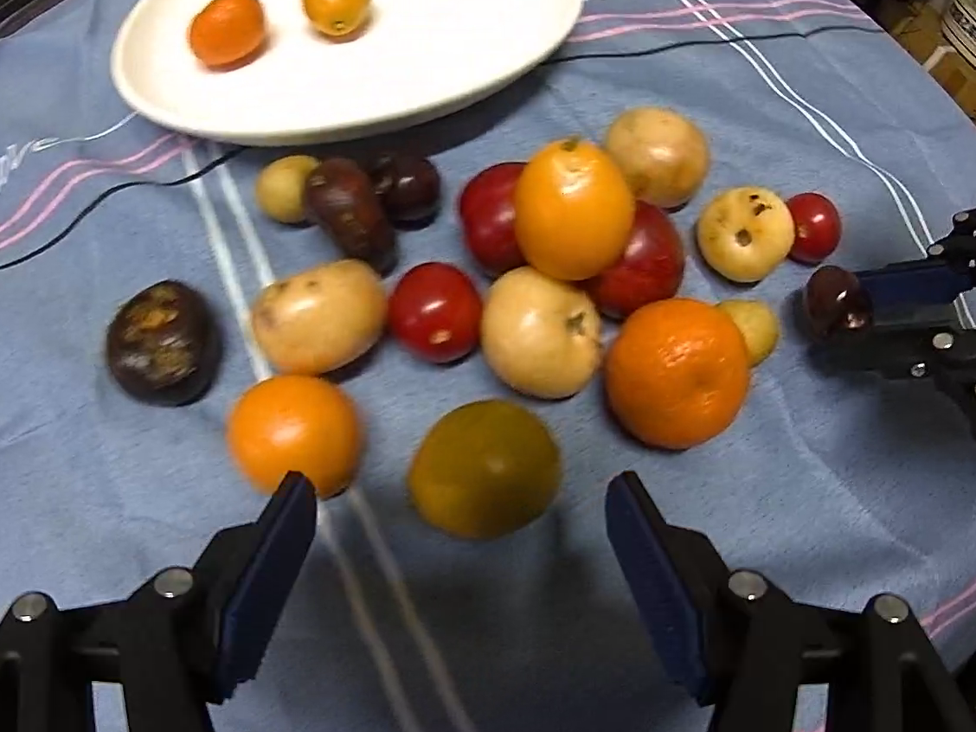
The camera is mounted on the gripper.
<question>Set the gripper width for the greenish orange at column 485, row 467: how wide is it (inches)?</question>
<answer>Approximately 1.7 in.</answer>
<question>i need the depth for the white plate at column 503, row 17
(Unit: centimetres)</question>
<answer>Maybe 25.3 cm.</answer>
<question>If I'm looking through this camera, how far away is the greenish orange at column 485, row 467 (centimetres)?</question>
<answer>13.4 cm from the camera.</answer>
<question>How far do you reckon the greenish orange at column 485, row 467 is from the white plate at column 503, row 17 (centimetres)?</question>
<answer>Close to 24.2 cm.</answer>
